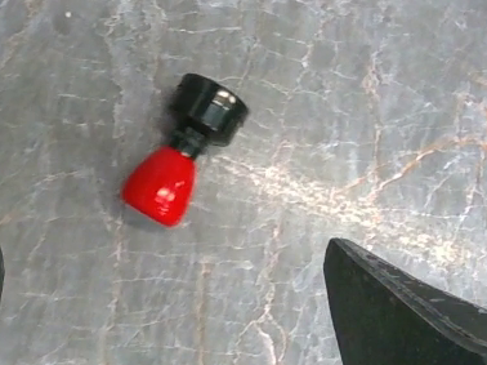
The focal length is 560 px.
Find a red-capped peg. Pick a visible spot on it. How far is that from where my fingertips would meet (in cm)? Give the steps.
Where the fingertips would meet: at (162, 255), depth ≈ 14.9 cm
Red-capped peg: at (208, 108), depth ≈ 29.6 cm
Ahead = object depth - fingertip depth = 29.6 - 14.9 = 14.7 cm
Right of the fingertips ≈ 2.2 cm
Down from the fingertips ≈ -5.9 cm
Distance = √(ahead² + right² + down²) = √(14.7² + 2.2² + (-5.9)²) = 16.0 cm
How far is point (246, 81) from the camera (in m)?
0.324
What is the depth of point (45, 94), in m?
0.316
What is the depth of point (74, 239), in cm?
30.8
